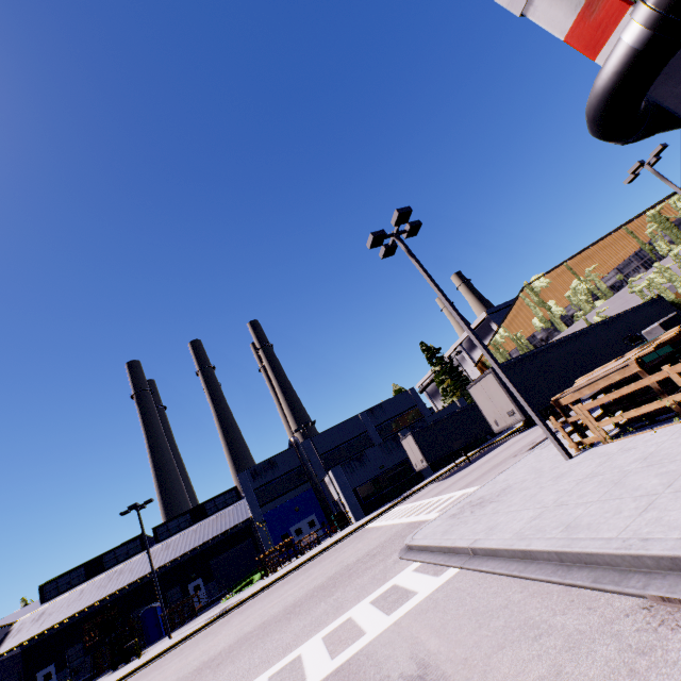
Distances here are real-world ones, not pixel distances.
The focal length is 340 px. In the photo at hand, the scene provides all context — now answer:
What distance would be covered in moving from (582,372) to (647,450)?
1247 centimetres

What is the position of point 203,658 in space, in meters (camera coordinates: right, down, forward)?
(-5.56, 12.91, 13.84)

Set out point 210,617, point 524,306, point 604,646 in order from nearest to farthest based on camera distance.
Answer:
point 604,646 < point 210,617 < point 524,306

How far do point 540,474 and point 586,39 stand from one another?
36.8 ft

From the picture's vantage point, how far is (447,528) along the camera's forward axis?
10.4m

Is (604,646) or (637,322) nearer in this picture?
(604,646)

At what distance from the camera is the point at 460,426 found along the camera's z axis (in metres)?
28.4

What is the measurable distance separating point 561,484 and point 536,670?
5602mm

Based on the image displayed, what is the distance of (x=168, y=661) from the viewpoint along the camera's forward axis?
17938mm

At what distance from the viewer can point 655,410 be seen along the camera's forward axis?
952 cm

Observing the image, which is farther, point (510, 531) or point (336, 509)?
point (336, 509)

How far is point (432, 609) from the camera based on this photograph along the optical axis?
6.52 meters

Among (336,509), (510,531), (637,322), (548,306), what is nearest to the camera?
(510,531)

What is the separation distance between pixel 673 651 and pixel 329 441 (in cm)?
3989

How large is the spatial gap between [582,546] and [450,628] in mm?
2470

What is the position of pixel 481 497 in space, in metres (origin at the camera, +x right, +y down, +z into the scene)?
(4.90, 5.46, 11.84)

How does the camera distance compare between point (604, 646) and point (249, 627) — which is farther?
point (249, 627)

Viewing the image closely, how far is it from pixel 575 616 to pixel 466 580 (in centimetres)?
310

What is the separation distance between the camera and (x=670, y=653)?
3053 millimetres

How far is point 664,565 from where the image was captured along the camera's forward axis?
3910mm

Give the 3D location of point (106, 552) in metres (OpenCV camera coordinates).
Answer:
(-28.04, 25.48, 40.88)

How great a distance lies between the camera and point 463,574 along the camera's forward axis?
7.28 m

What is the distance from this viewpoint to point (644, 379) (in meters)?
8.03
